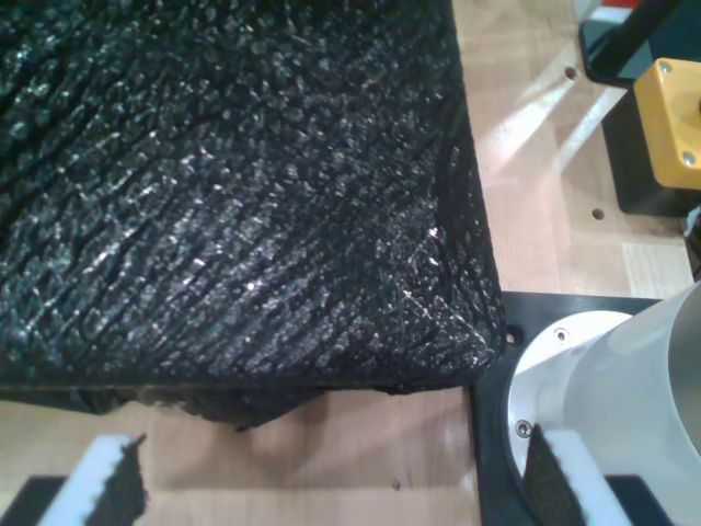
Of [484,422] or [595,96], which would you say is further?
[595,96]

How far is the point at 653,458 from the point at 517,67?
0.27 metres

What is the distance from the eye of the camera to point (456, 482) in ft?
1.06

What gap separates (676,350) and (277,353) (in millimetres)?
144

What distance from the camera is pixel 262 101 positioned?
269 millimetres

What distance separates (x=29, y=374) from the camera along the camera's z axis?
0.21 meters

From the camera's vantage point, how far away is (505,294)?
358mm

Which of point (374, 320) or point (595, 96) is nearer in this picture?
point (374, 320)

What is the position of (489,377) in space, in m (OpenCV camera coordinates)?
(0.069, 0.055, 0.338)

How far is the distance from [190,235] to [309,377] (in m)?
0.07

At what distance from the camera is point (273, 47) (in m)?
0.28

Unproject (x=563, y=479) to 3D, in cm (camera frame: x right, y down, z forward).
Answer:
(3.5, 3.5, 11.0)

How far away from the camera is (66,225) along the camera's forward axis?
0.23 m

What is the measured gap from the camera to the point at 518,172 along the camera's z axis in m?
0.40

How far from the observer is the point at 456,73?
1.024 ft

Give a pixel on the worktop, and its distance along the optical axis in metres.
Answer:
(329, 449), 0.317 metres

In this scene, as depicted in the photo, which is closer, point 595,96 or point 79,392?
point 79,392

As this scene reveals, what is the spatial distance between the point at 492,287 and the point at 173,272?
12.1 centimetres
